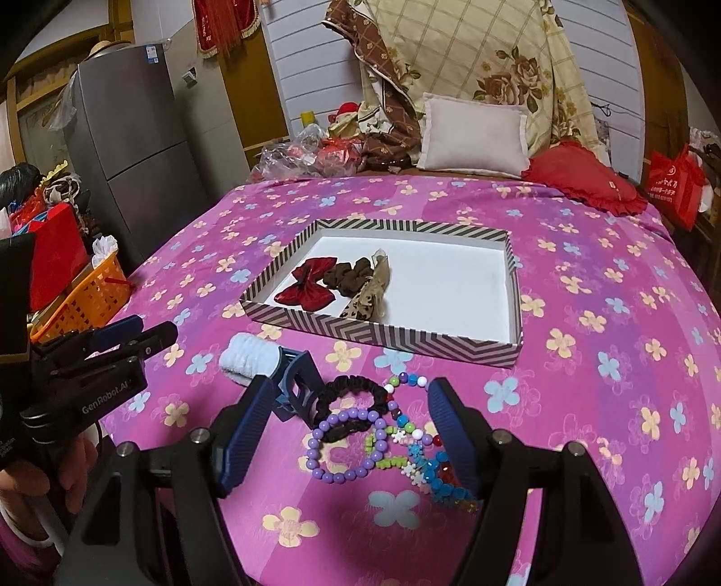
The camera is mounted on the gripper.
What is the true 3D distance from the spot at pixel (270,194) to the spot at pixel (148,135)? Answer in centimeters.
91.0 centimeters
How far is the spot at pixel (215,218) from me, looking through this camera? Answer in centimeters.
73.9 centimeters
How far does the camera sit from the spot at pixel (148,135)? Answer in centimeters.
90.4 centimeters
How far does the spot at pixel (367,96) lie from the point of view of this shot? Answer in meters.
0.884 meters
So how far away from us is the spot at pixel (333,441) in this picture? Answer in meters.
0.216 meters
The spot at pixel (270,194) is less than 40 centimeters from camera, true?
Nope
